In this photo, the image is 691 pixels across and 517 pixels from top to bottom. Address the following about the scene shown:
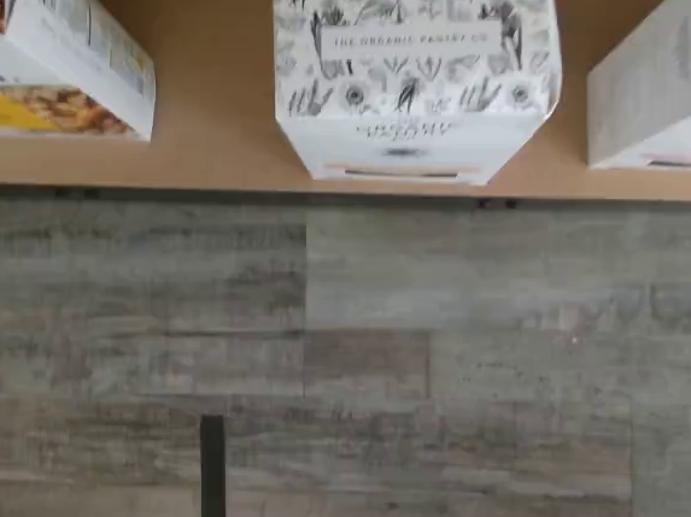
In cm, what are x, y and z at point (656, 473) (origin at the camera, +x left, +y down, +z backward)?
(-23.2, 16.0, -54.5)

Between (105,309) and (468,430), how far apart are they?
29.8 cm

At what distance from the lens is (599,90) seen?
46.2cm

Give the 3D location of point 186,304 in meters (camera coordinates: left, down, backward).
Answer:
(0.125, 0.036, -0.572)

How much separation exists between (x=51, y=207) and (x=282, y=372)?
0.227 meters

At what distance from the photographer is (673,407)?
1.795ft

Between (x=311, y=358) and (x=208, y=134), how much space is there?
18.8 cm

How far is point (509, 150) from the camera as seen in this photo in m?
0.382

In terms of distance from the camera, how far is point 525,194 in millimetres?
495

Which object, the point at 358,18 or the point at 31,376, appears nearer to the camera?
the point at 358,18

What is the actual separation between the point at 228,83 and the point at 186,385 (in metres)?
0.233

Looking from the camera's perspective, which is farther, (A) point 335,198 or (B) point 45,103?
(A) point 335,198

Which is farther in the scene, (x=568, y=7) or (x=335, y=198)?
(x=335, y=198)

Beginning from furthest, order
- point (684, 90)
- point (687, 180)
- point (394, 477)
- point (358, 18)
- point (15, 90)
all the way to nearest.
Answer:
point (394, 477) > point (687, 180) > point (15, 90) > point (684, 90) > point (358, 18)

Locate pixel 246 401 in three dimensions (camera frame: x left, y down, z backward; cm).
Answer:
(7.7, 11.1, -56.5)

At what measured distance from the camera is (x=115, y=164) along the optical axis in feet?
1.661

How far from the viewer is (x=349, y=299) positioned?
1.857ft

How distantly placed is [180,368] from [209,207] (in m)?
0.128

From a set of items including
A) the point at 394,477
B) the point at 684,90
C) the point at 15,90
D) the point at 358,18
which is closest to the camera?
the point at 358,18

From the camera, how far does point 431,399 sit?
0.557m

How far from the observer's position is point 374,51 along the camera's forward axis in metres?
0.314

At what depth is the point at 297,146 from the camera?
0.380 m

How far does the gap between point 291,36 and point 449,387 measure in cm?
32.6
